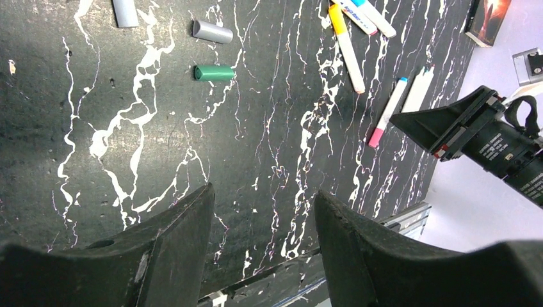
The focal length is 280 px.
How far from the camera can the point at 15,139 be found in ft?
0.541

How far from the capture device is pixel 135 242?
0.242ft

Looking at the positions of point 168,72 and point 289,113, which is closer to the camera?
point 168,72

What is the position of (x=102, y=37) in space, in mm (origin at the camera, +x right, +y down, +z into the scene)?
(-107, -77, 177)

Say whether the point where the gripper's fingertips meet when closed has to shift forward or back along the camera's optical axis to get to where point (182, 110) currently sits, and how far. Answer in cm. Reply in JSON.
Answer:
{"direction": "forward", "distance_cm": 7.9}

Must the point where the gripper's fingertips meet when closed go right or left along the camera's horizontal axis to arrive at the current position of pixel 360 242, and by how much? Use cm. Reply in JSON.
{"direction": "right", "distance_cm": 2.8}

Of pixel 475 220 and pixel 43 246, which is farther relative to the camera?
pixel 475 220

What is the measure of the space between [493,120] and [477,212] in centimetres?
48.9

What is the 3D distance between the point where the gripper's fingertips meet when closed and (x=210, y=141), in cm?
12.0

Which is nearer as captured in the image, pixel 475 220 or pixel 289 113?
pixel 289 113

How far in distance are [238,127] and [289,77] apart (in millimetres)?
79

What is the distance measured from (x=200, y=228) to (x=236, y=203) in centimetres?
17.8

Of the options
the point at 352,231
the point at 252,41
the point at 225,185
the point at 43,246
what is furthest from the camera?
the point at 225,185

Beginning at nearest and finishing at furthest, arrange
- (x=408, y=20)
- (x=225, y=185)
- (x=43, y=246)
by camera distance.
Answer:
(x=43, y=246)
(x=225, y=185)
(x=408, y=20)

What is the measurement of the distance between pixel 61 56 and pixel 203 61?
0.315 feet

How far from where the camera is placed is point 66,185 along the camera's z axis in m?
0.190

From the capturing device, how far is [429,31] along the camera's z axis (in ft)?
1.517

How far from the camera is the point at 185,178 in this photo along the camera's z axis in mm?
249

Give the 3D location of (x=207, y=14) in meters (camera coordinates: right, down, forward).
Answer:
(-0.046, -0.112, 0.217)

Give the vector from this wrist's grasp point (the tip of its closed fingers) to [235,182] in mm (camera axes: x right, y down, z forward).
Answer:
(-30, 9, 139)

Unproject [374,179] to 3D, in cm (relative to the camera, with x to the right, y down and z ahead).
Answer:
(19.5, 4.2, 49.8)

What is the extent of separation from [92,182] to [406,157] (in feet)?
1.798

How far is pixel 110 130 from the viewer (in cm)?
19.8

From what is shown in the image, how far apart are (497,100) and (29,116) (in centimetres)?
43.4

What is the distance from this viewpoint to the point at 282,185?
13.32 inches

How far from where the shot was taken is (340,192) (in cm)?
43.4

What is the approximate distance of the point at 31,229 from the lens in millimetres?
184
